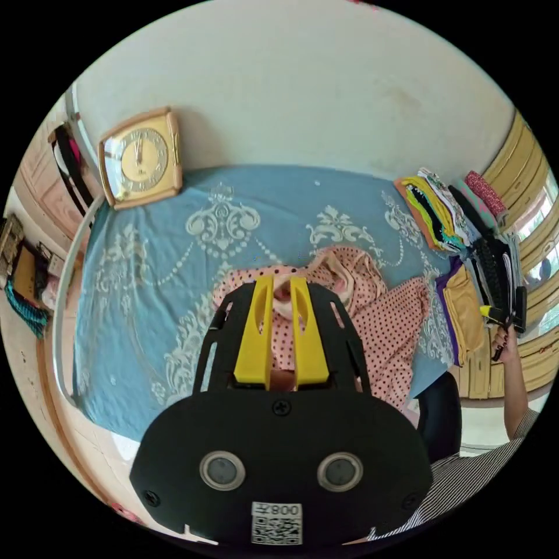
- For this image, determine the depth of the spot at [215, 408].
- approximately 45 millimetres
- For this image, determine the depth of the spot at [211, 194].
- approximately 565 millimetres
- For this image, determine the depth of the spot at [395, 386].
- approximately 381 millimetres
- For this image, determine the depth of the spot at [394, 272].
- approximately 540 millimetres
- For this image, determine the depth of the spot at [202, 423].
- approximately 40 millimetres
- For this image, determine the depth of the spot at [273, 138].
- approximately 559 millimetres
